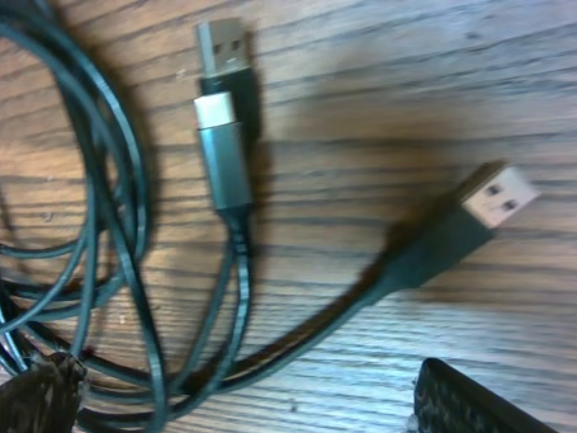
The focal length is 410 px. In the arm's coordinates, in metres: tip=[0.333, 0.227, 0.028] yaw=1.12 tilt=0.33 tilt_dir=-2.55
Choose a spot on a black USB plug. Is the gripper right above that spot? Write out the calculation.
Black USB plug: pixel (227, 74)
Spot straight below the gripper: (286, 310)
Gap right in the image ≈ -0.016 m
Gap up in the image ≈ 0.069 m
Image right, in the arm's axes = (cos(yaw), sin(yaw)) = (cos(1.12), sin(1.12)) = (0.436, 0.900)
Image up, in the arm's axes = (-sin(yaw), cos(yaw)) = (-0.900, 0.436)
Move = gap right * image right + gap up * image up = -0.016 * (0.436, 0.900) + 0.069 * (-0.900, 0.436) = (-0.069, 0.016) m
New position = tip + move = (0.333, 0.227) + (-0.069, 0.016) = (0.264, 0.243) m
Distance to move = sqrt((-0.069)^2 + 0.016^2) = 0.071 m
Lined up (within 0.02 m)? 0.071 >= 0.02, so no
